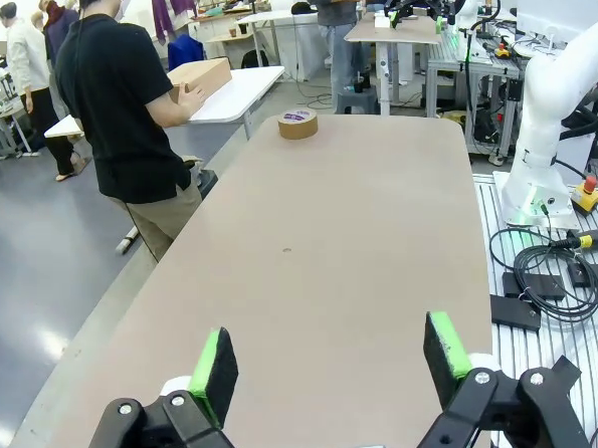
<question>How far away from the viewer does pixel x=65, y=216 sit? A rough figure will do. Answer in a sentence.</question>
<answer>Measured from the camera, pixel x=65, y=216 is 224 centimeters away.</answer>
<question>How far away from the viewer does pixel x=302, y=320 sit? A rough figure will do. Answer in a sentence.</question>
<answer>Measured from the camera, pixel x=302, y=320 is 53 centimeters away.</answer>
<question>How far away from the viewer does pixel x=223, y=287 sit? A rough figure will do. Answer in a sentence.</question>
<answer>Measured from the camera, pixel x=223, y=287 is 57 centimeters away.</answer>
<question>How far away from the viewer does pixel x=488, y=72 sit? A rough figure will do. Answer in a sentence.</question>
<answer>Measured from the camera, pixel x=488, y=72 is 222 centimeters away.</answer>
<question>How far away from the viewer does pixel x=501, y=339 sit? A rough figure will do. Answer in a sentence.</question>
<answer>Measured from the camera, pixel x=501, y=339 is 64 centimeters away.</answer>
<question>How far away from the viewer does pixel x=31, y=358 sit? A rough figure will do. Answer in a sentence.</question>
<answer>Measured from the camera, pixel x=31, y=358 is 137 centimeters away.</answer>
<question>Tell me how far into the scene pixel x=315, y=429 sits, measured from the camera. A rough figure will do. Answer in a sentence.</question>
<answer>The photo places pixel x=315, y=429 at a depth of 40 centimeters.</answer>
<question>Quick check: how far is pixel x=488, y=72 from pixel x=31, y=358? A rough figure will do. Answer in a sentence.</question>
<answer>From pixel x=488, y=72 to pixel x=31, y=358 it is 331 centimeters.</answer>
